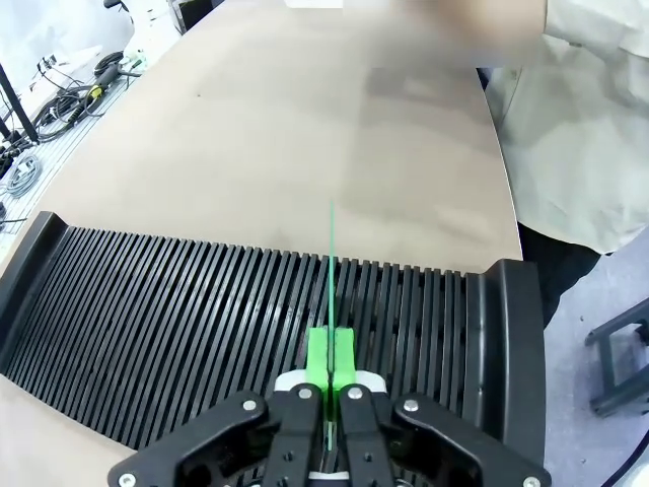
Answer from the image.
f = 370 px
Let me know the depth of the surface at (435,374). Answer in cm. approx. 22.5 centimetres
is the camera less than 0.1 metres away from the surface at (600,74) no
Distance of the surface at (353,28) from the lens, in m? approx. 0.591 metres
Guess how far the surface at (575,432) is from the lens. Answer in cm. approx. 87.9 centimetres
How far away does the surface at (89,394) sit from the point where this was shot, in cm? approx. 23.0 centimetres
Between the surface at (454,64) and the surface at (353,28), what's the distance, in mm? approx. 219 millimetres
